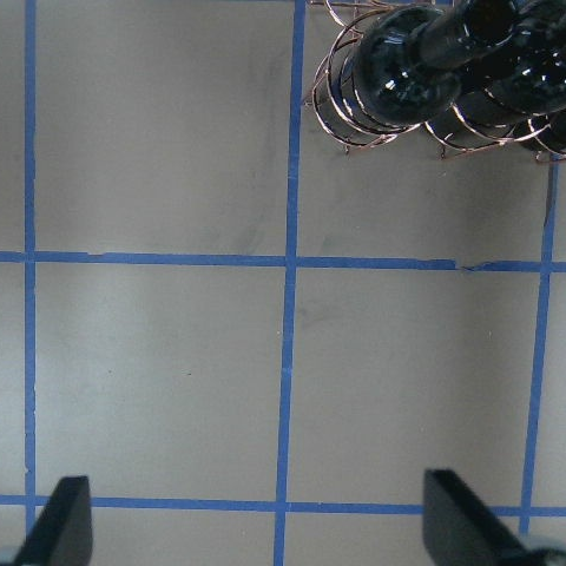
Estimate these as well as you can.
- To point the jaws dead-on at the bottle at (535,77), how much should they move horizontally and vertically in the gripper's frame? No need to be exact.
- Move 19 cm right and 17 cm up.
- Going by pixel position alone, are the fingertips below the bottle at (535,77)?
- Yes.
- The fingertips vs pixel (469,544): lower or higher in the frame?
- In the frame, the fingertips appear higher than pixel (469,544).
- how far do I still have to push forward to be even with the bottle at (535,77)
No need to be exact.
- 19 cm or so.
